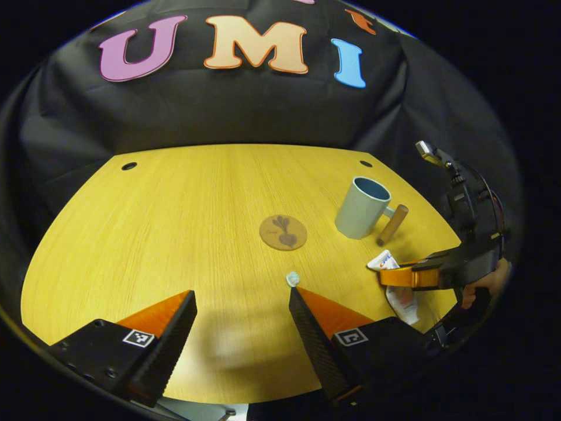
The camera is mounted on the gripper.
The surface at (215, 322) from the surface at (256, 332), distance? I get 4.8 cm.
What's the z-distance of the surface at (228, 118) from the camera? I'd say 52.8 cm.
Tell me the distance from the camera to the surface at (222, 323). Around 16.8 cm.
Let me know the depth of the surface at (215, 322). Around 16.7 cm.
